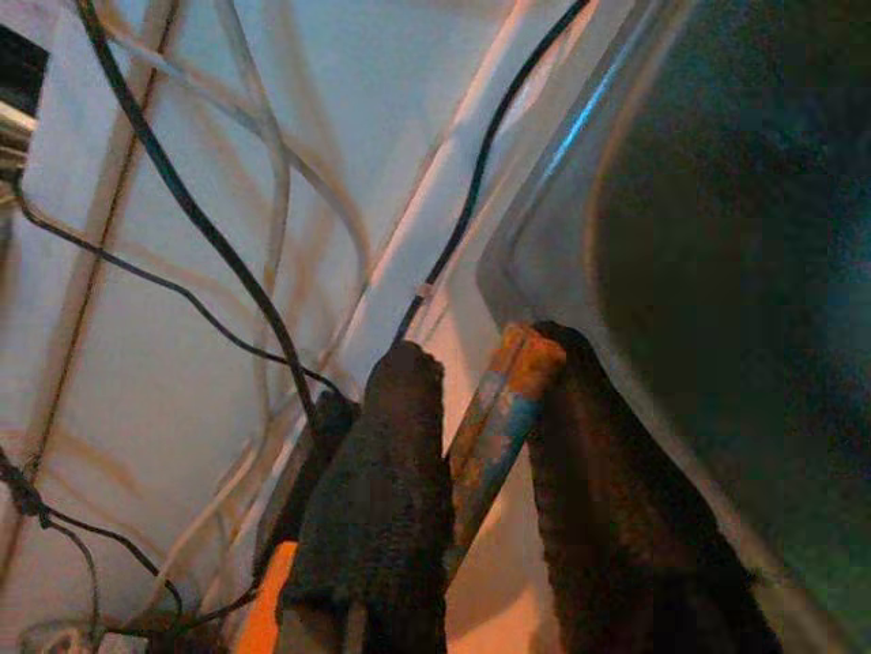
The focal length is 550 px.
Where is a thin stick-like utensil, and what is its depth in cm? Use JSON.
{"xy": [497, 410], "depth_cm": 8.6}
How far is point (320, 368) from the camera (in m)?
0.388
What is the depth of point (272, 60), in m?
0.282
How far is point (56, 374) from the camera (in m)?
0.359
